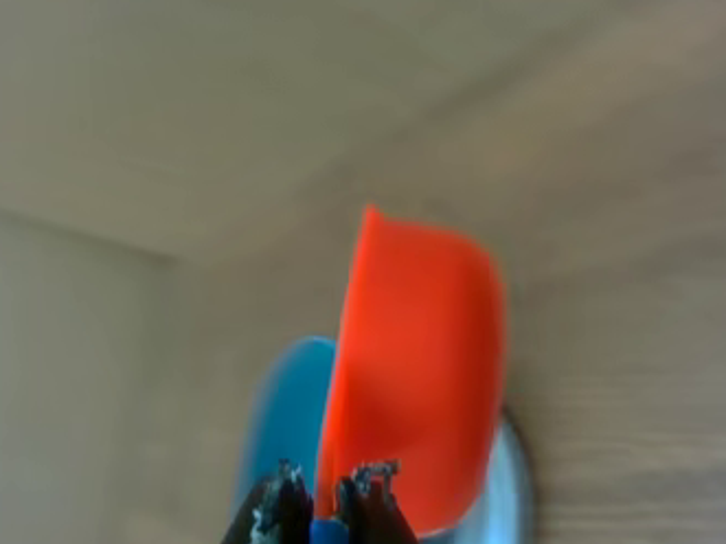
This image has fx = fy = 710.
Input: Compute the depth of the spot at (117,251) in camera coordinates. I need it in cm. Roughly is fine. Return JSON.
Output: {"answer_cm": 112}
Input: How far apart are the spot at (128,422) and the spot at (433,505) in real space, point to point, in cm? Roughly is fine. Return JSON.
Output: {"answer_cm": 106}
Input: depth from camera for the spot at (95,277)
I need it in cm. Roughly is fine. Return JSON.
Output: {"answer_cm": 110}
